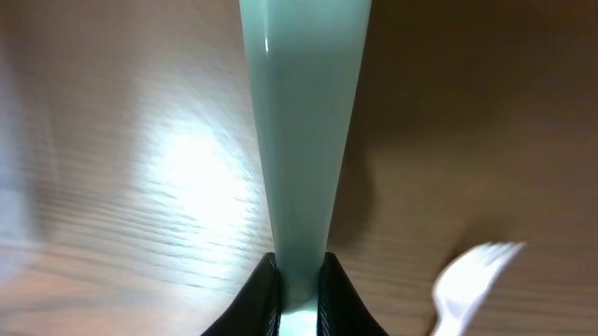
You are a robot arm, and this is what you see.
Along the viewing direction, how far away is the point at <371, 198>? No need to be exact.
14 centimeters.

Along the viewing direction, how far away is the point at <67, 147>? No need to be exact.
14 centimeters.

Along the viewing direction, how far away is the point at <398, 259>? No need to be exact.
16 centimeters.

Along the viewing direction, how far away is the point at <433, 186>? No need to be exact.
14 centimeters.

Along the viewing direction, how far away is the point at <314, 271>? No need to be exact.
9 centimeters.

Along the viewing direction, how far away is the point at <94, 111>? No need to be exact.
13 centimeters.

